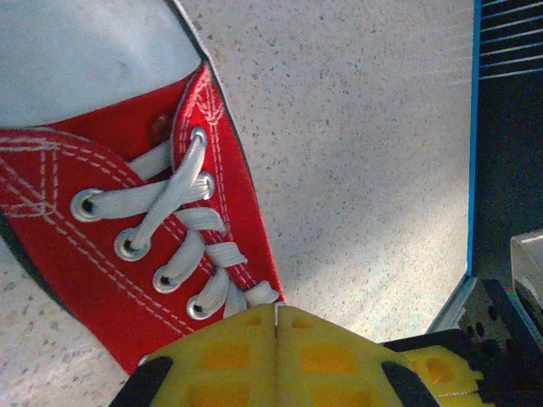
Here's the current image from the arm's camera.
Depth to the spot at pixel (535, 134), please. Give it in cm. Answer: About 52.0 centimetres.
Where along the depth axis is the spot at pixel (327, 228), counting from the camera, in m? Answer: About 0.243 metres.
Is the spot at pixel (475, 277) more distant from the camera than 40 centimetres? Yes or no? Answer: Yes.
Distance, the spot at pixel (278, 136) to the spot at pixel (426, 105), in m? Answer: About 0.251 metres.
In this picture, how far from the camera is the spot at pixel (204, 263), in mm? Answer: About 108 millimetres.
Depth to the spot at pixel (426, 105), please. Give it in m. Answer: About 0.369 metres.
